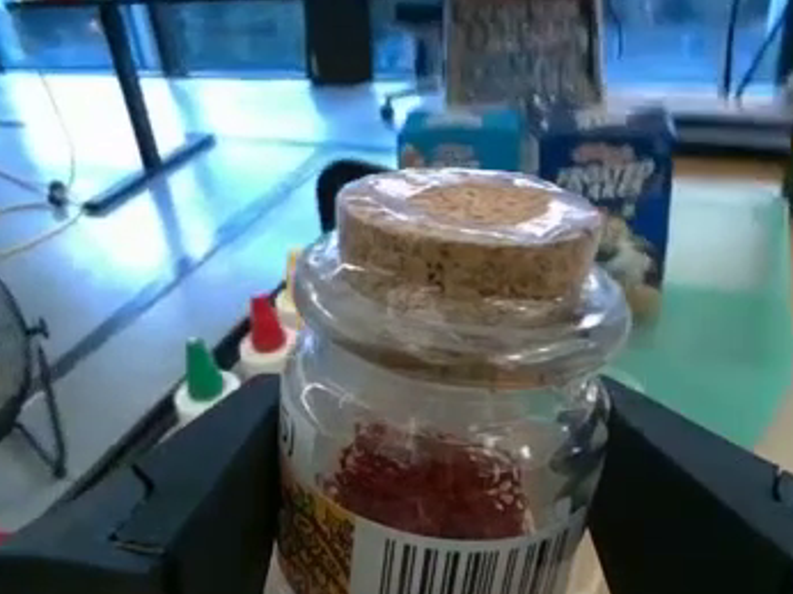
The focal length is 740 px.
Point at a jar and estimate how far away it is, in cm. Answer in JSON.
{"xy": [445, 409], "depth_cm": 7.9}
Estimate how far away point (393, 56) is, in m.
3.631
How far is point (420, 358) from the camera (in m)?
0.076
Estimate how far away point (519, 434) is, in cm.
8.0
